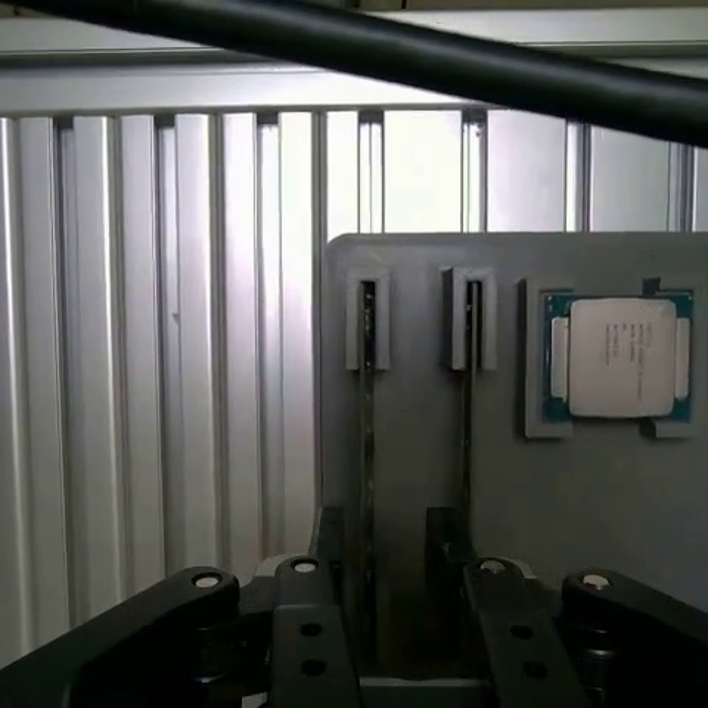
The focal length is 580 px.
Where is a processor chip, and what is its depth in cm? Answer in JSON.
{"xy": [623, 375], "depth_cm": 20.3}
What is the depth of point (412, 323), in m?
0.218
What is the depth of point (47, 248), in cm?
22.8
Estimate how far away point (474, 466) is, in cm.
21.8
